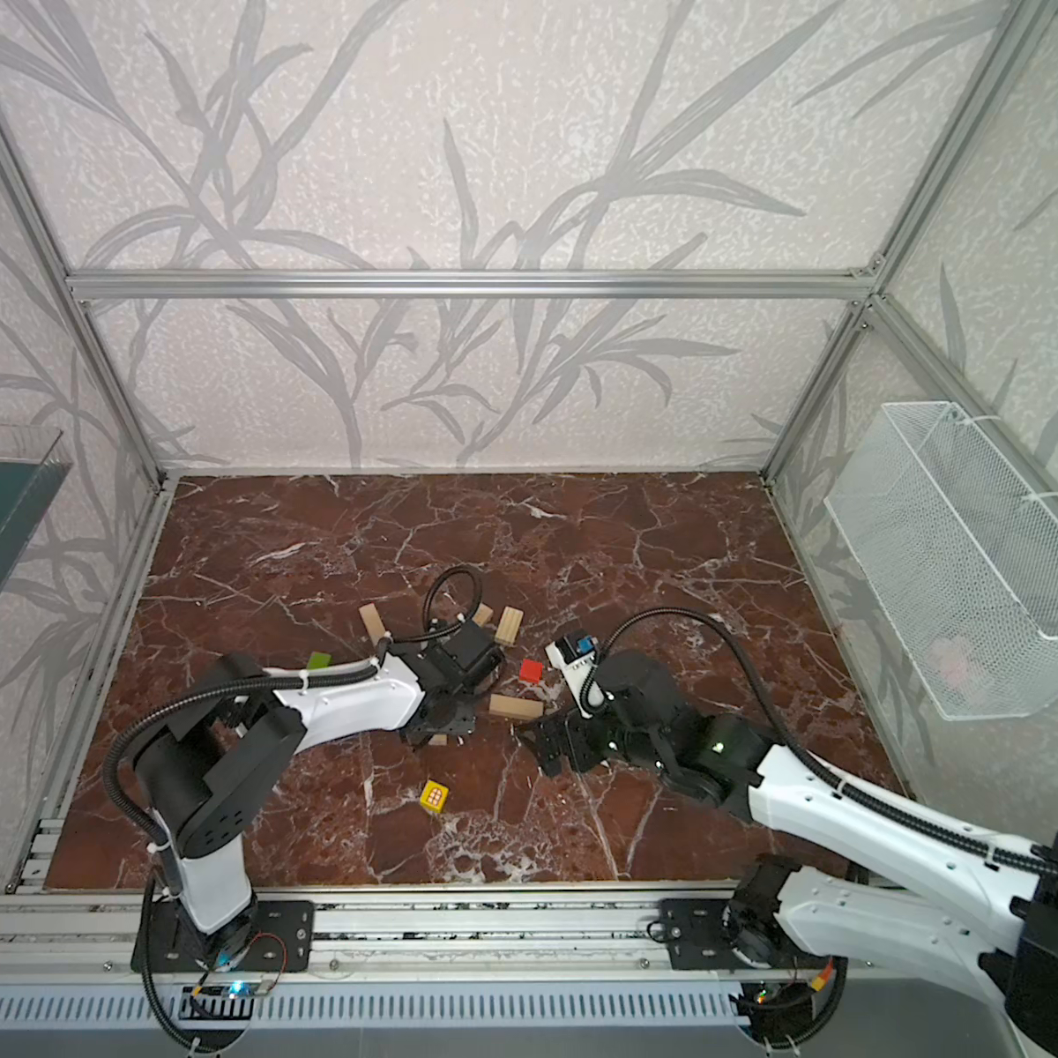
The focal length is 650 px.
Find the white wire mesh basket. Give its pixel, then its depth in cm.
(987, 598), 65.0 cm
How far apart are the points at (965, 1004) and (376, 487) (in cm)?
105.5
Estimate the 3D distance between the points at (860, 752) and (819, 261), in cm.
71.2
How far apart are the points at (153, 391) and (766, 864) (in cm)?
112.6
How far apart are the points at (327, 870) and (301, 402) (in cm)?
74.9
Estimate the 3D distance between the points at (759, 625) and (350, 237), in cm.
86.1
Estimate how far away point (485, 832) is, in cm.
83.1
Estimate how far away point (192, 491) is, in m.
1.223
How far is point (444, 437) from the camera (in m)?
1.229
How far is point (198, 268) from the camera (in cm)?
96.4
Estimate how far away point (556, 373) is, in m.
1.126
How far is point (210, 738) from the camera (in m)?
0.509
